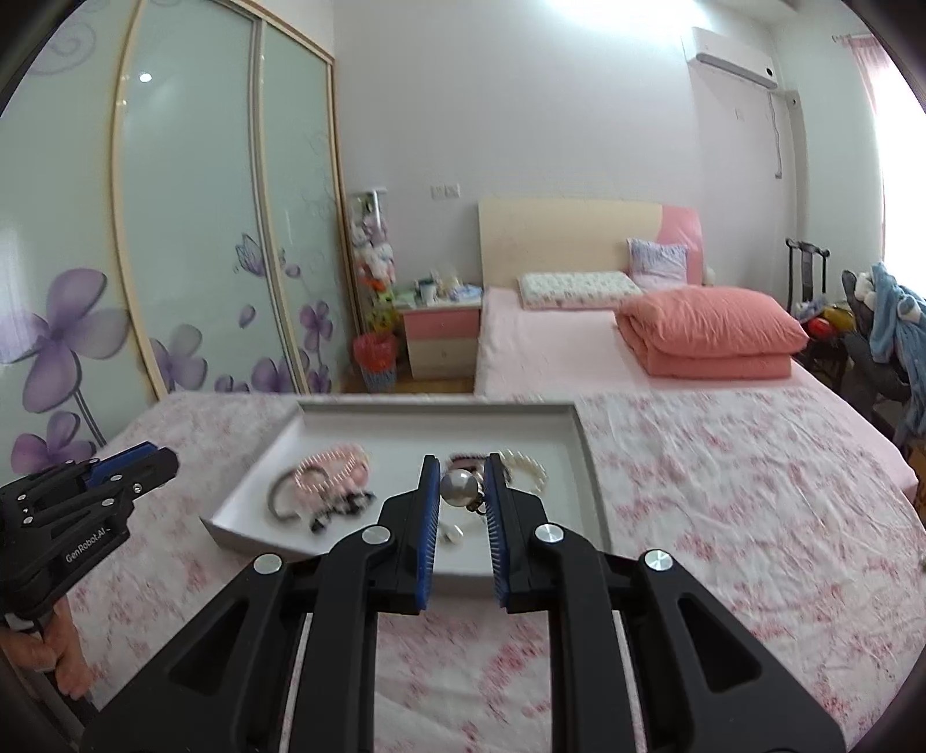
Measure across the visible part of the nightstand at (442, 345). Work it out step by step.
True span ≈ 45.1 cm
Opposite edges: (440, 302), (445, 378)
Span in pixels = sqrt((445 - 440)^2 + (378 - 302)^2) = 76 px
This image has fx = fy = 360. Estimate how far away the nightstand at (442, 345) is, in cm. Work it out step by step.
Distance = focal length * true span / span in pixels = 360 * 45.1 / 76 = 213.6 cm
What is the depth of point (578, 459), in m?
0.315
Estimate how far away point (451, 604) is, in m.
0.205
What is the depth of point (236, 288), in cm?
121.2
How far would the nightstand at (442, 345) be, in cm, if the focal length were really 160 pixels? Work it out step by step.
Distance = focal length * true span / span in pixels = 160 * 45.1 / 76 = 94.9 cm
